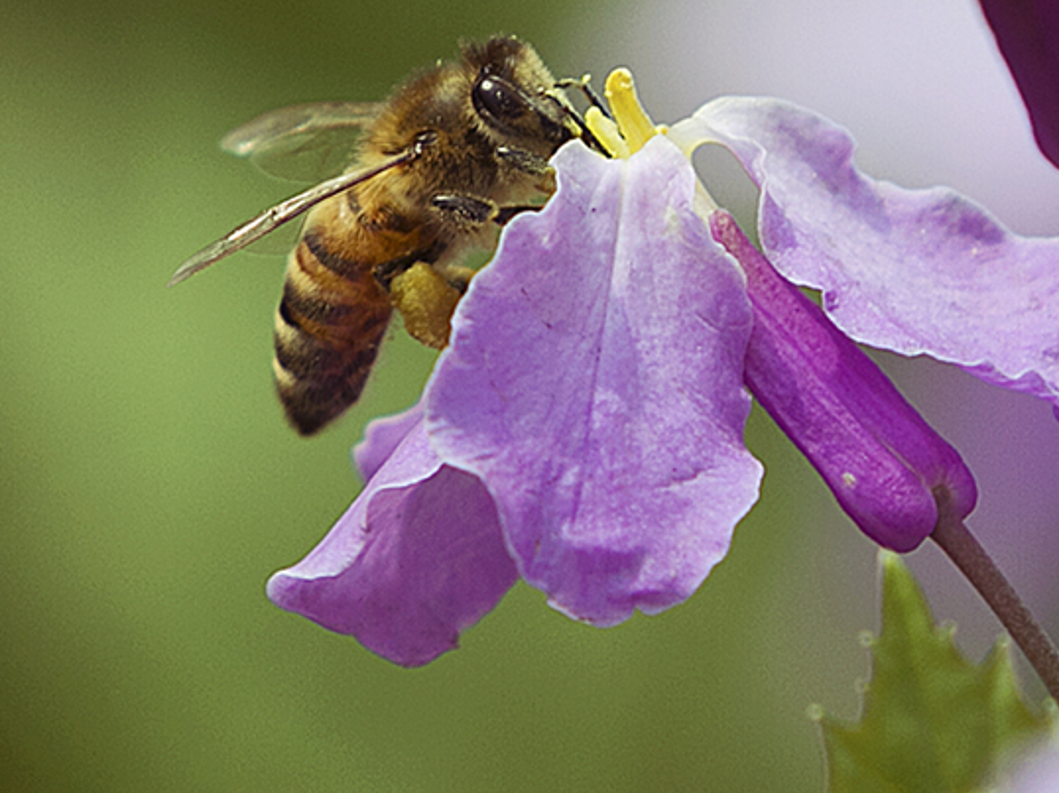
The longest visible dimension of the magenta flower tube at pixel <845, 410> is 1.1 centimeters.
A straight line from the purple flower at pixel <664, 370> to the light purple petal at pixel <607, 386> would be 0.2 centimeters long.
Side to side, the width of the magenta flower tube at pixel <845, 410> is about 0.3 centimeters.
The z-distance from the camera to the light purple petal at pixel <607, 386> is 6.4 centimeters.
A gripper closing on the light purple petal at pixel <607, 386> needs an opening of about 0.9 centimeters.
